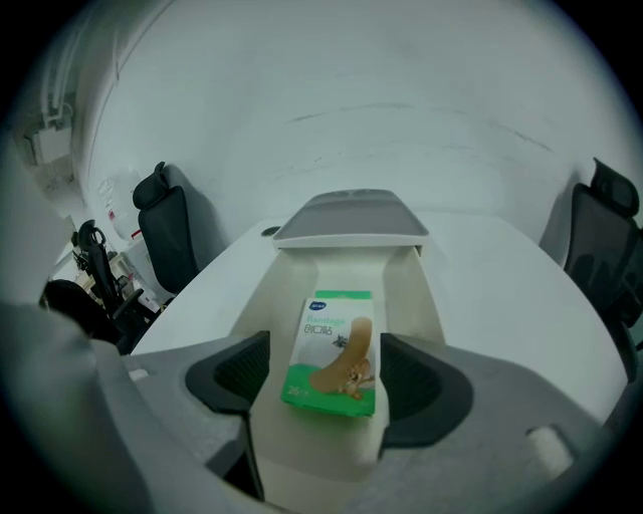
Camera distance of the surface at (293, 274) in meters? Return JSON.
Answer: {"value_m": 0.205}
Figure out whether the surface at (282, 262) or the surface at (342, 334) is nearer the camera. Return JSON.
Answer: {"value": "surface at (342, 334)"}
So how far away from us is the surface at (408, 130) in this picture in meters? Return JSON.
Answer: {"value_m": 0.317}
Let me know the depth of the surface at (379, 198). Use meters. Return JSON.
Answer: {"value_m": 0.289}
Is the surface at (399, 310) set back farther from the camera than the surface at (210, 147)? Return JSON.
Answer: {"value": false}
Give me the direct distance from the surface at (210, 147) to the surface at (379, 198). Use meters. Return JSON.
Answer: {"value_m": 0.640}
